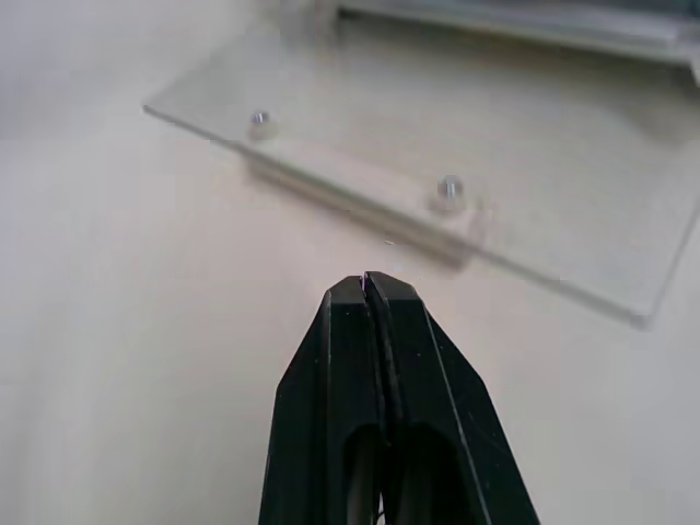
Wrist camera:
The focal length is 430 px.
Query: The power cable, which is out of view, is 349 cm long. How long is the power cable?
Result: 349 cm
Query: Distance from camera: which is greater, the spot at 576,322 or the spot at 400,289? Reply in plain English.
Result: It would be the spot at 576,322.
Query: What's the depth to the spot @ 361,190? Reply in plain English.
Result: 18 centimetres.
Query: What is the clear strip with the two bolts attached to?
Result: It is attached along the edge of the clear flat panel.
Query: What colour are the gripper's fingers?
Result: The gripper's fingers are black.
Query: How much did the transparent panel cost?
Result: Can't tell from the photo.
